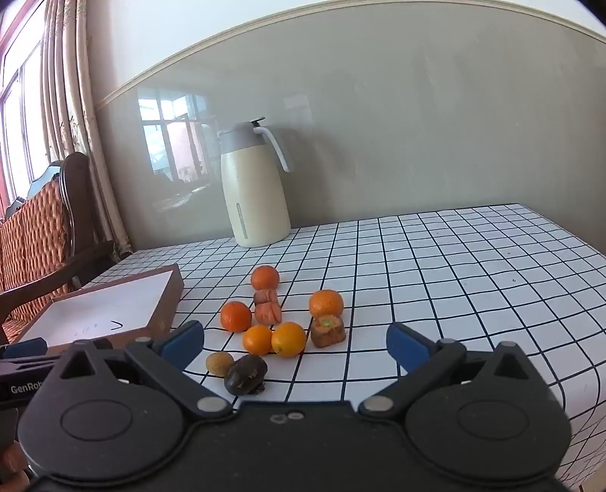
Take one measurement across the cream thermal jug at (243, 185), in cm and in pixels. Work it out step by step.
True size ~ 12.6 cm
Endpoints: (223, 189), (280, 178)
Apparent size = sqrt((280 - 223)**2 + (189 - 178)**2) = 58 px
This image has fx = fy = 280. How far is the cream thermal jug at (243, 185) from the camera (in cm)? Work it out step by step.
Depth = focal length * true size / apparent size = 280 * 12.6 / 58 = 60.8 cm
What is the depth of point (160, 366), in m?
0.069
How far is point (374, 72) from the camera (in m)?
0.534
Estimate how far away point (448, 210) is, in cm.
59.3
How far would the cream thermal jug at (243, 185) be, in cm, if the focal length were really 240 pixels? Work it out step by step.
Depth = focal length * true size / apparent size = 240 * 12.6 / 58 = 52.1 cm
